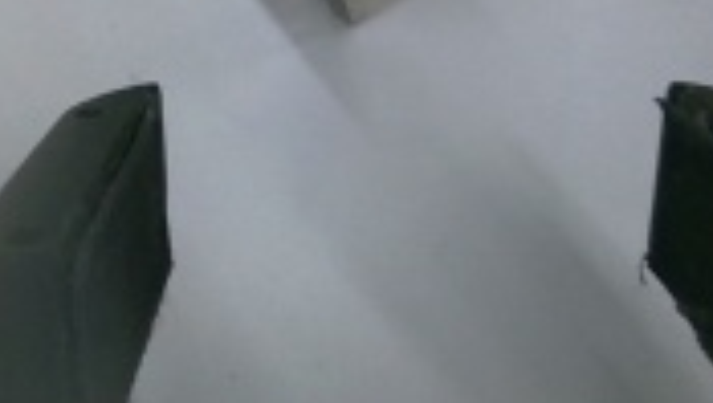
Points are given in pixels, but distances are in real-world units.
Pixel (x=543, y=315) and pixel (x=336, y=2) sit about 59 millimetres from each other.
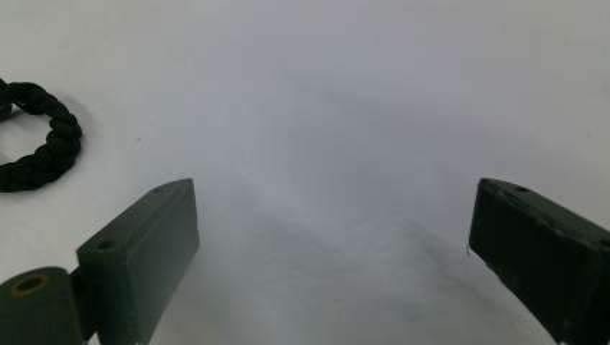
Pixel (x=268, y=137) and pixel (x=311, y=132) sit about 19 millimetres from each other.
